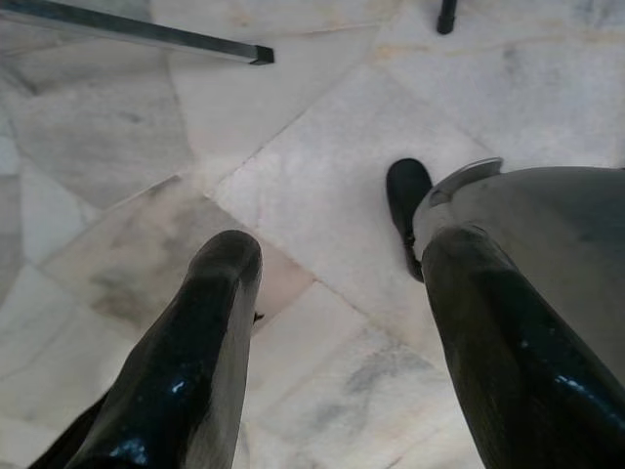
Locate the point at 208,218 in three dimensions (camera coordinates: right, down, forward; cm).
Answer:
(-16.8, -2.8, 62.9)

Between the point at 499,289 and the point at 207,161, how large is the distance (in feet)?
1.937

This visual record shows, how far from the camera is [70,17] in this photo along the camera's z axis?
0.364 meters

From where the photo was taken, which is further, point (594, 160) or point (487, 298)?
point (594, 160)

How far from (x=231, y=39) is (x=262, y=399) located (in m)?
0.576

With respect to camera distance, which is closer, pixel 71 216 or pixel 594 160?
pixel 594 160

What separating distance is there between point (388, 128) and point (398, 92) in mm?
53

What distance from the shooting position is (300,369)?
0.651m

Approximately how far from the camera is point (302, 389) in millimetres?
658

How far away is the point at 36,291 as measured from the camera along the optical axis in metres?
0.687

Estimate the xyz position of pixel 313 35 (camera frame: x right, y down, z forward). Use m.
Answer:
(0.000, -0.289, 0.567)

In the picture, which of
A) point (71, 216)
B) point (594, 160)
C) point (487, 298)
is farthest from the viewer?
point (71, 216)

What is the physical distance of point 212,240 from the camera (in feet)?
0.312

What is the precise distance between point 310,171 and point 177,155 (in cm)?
21.0

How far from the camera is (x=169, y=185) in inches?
24.60

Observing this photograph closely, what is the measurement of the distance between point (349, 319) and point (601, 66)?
50.5cm

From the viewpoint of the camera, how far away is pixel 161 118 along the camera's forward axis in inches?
23.86

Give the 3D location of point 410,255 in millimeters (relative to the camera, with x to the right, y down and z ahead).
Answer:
(145, 30, 588)

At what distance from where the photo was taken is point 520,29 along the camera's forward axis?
0.542 metres

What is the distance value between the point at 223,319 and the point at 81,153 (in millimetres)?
687

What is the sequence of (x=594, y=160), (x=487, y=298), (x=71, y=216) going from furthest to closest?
(x=71, y=216) → (x=594, y=160) → (x=487, y=298)

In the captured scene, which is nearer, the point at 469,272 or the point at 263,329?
the point at 469,272

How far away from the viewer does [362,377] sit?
25.16 inches
